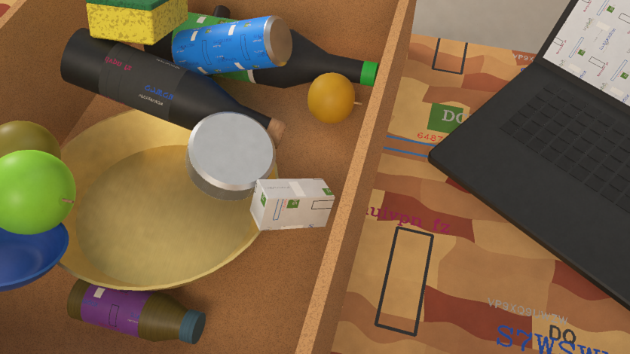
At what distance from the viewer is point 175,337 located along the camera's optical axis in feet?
1.582

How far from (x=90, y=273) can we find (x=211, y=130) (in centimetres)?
17.2

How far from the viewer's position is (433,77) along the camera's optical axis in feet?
2.294

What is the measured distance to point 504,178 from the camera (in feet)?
1.939

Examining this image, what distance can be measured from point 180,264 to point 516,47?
172.1 centimetres

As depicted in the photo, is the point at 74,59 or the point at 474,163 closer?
the point at 74,59

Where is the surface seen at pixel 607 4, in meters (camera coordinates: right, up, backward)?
(0.354, 0.208, -0.624)

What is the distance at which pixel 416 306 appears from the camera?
52.1 cm

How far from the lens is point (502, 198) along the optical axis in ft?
1.889

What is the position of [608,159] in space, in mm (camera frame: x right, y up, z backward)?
(342, 21, -601)

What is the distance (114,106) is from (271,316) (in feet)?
1.186

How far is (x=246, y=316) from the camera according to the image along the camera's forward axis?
51.7cm

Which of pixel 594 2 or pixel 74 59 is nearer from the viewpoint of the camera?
pixel 74 59

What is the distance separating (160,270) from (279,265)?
12.1 cm

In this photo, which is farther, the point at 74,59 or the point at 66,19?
the point at 66,19

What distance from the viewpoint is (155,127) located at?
60.2 cm

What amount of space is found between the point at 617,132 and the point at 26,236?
65.6 centimetres

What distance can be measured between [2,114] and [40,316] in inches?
8.47

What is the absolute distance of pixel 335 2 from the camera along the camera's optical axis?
0.693m

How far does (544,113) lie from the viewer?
642mm

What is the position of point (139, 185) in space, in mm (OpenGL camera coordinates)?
(-195, -10, -570)
